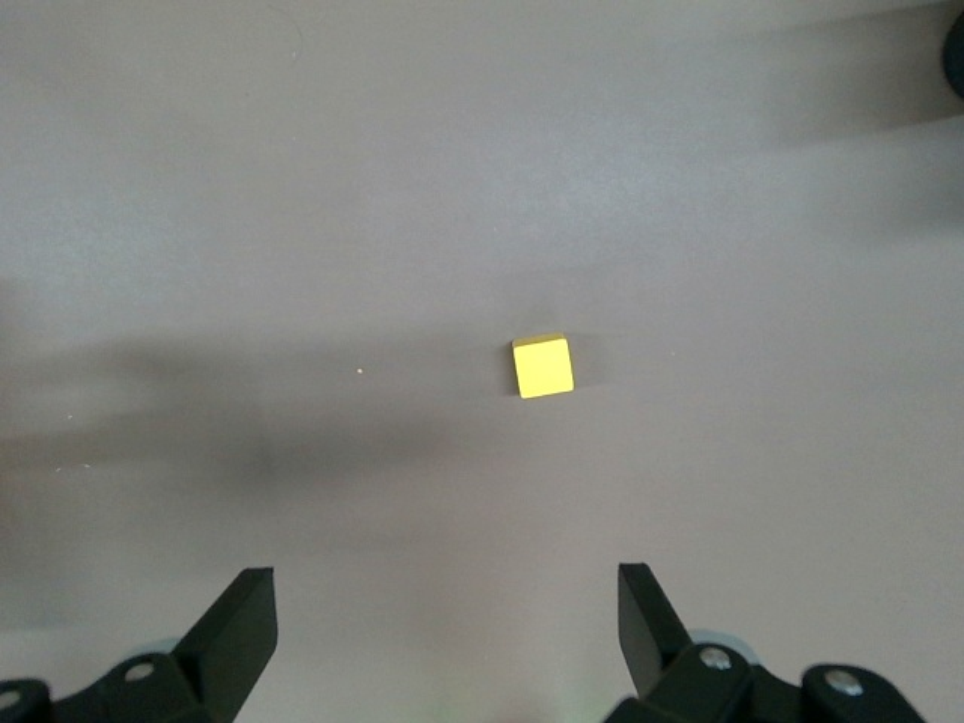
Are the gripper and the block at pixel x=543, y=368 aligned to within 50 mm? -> No.
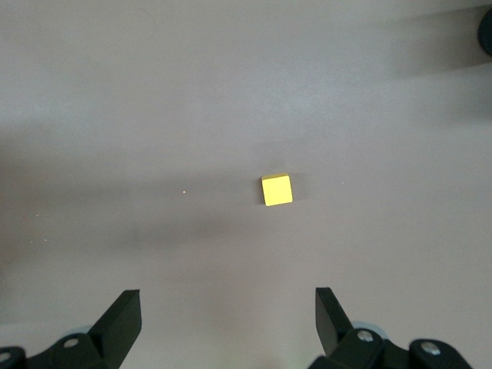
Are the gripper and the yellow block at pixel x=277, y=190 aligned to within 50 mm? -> No.
